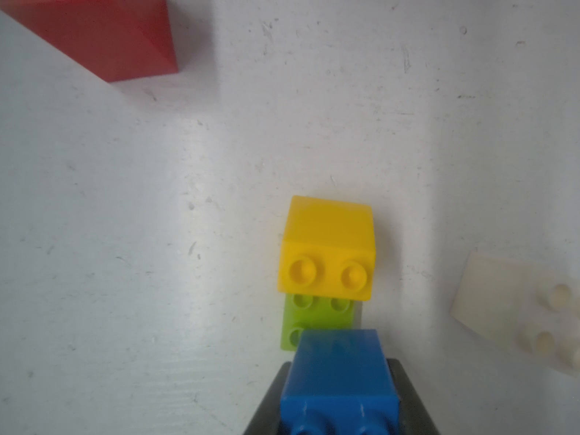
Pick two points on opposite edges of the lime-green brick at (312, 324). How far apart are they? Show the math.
Physical size: about 2.8 cm
Endpoints: (282, 321), (351, 328)
Apparent size = sqrt((351 - 282)^2 + (328 - 321)^2) = 69 px
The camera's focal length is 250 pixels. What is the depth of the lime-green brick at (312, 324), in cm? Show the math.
Depth = focal length * physical size / apparent size = 250 * 2.8 / 69 = 10.1 cm
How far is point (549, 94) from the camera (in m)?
0.120
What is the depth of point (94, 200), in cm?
10.7
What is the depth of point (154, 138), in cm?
10.8
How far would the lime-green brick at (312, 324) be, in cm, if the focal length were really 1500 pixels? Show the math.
Depth = focal length * physical size / apparent size = 1500 * 2.8 / 69 = 60.9 cm
